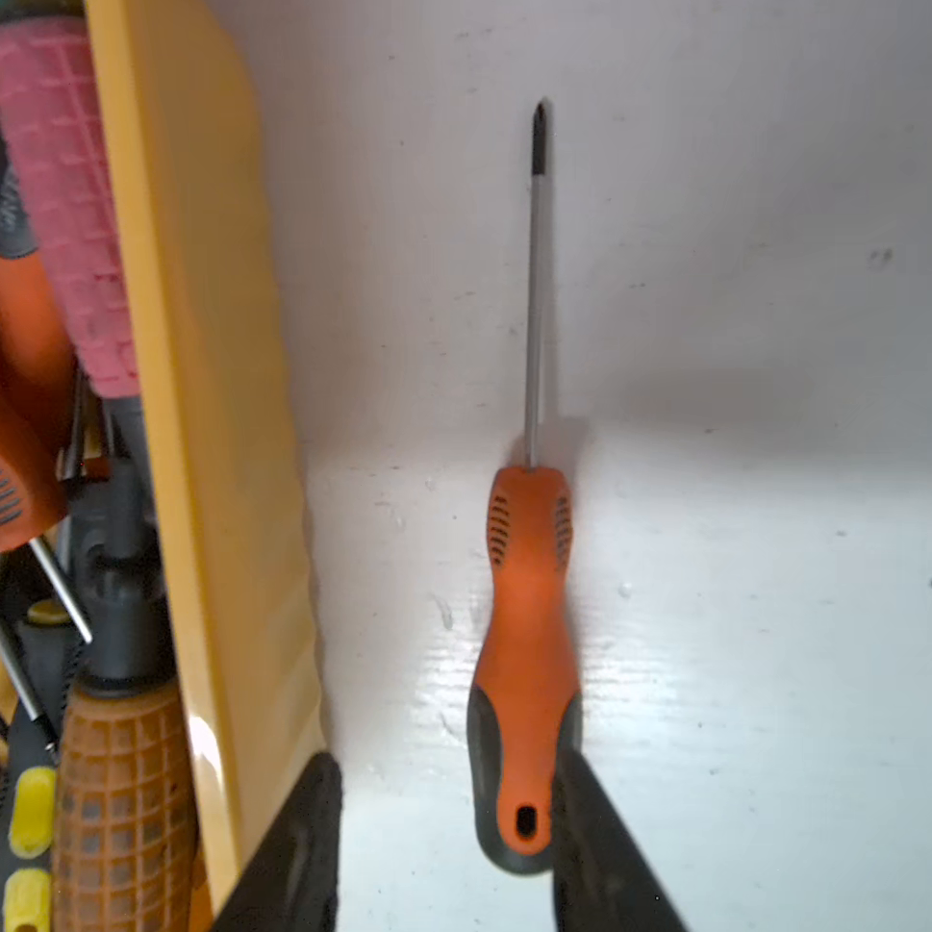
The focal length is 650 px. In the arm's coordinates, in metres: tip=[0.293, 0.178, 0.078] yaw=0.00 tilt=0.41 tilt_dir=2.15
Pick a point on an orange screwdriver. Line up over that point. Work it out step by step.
Orange screwdriver: at (523, 645)
Going straight down, the gripper lands at: (490, 637)
Error right in the picture ≈ 0.007 m
Error up in the picture ≈ 0.000 m
Picture right, in the arm's axes = (cos(yaw), sin(yaw)) = (cos(0.00), sin(0.00)) = (1.000, 0.000)
Picture up, in the arm's axes = (-sin(yaw), cos(yaw)) = (0.000, 1.000)
Move = error right × picture right + error up × picture up = 0.007 × (1.000, 0.000) + 0.000 × (0.000, 1.000) = (0.007, 0.000) m
Goal = tip + move = (0.293, 0.178) + (0.007, 0.000) = (0.300, 0.178) m
Length of the move = √(0.007² + 0.000²) = 0.007 m
Lined up before the move (within 0.02 m)? 0.007 < 0.02, so yes
